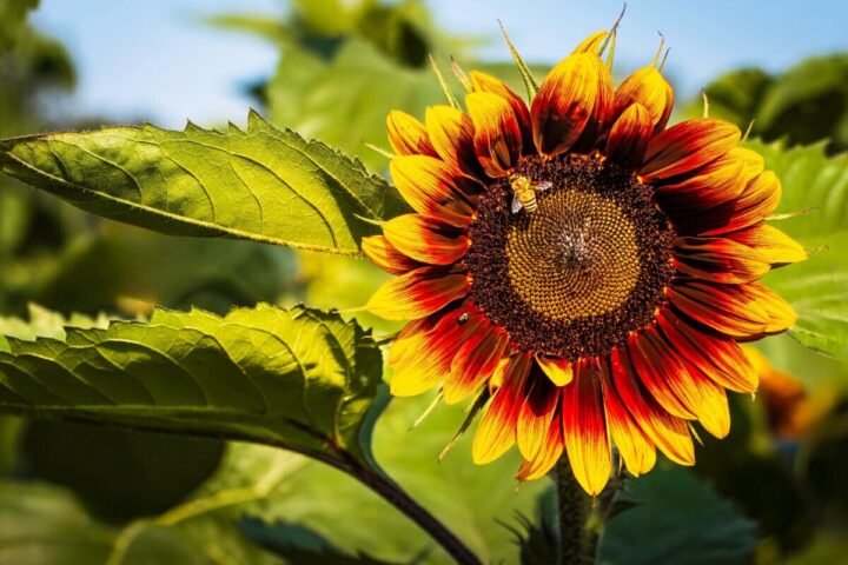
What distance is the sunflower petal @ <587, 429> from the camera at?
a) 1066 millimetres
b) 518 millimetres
b
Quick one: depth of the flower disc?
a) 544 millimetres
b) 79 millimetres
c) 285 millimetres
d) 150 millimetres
a
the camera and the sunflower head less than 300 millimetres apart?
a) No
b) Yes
a
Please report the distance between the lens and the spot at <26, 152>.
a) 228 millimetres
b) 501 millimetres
b
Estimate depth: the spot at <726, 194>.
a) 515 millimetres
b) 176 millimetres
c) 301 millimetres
a
